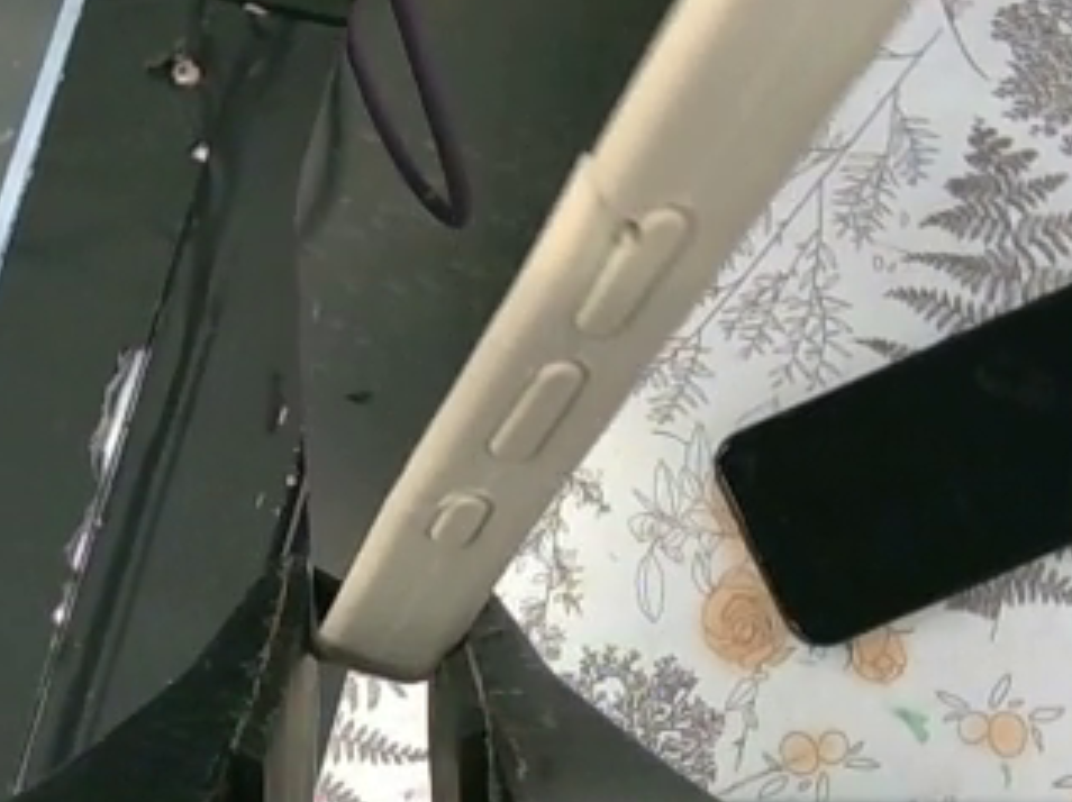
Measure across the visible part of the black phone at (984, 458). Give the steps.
Physical span ≈ 7.1 cm
Endpoints: (934, 345), (1029, 560)
Span in pixels = √((1029 - 934)² + (560 - 345)²) = 235 px
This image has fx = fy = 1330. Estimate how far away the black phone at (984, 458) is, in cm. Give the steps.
Distance = focal length · physical span / span in pixels = 1330 · 7.1 / 235 = 40.2 cm
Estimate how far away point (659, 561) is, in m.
0.412
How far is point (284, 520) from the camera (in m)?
0.431
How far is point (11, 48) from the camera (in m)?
0.466
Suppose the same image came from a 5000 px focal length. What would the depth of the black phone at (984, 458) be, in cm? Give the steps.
Distance = focal length · physical span / span in pixels = 5000 · 7.1 / 235 = 151.1 cm
